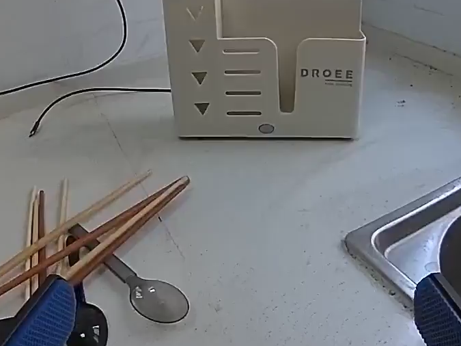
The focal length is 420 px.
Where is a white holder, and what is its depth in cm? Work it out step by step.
Location: (266, 58)
Opposite edges: (169, 61), (364, 61)
Apparent size = 364 - 169 = 195 px
Physical size: about 20.7 cm
Distance from the camera = focal length * physical size / apparent size = 420 * 20.7 / 195 = 44.6 cm
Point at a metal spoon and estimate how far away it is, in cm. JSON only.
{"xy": [160, 302], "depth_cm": 26.9}
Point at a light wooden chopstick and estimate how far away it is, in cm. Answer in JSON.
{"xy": [107, 200], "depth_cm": 38.2}
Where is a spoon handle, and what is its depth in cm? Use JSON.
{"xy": [118, 268], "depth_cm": 30.1}
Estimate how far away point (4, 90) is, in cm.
58.2
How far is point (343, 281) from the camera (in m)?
0.29
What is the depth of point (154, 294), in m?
0.28
